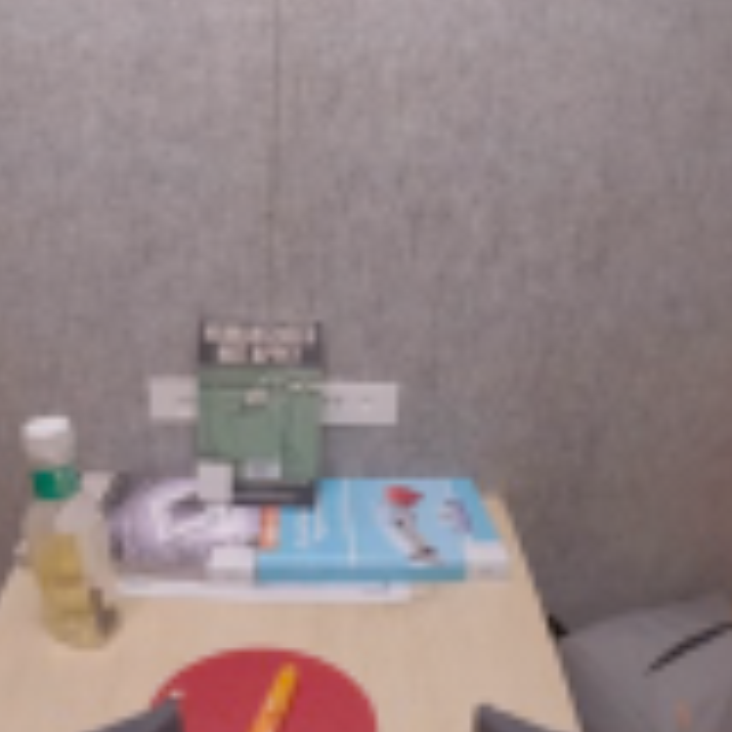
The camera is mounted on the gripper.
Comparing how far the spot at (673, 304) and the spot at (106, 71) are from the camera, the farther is the spot at (673, 304).
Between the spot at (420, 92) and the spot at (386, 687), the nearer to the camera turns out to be the spot at (386, 687).
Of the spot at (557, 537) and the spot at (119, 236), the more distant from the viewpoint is the spot at (557, 537).
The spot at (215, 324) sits 0.646 metres from the camera.
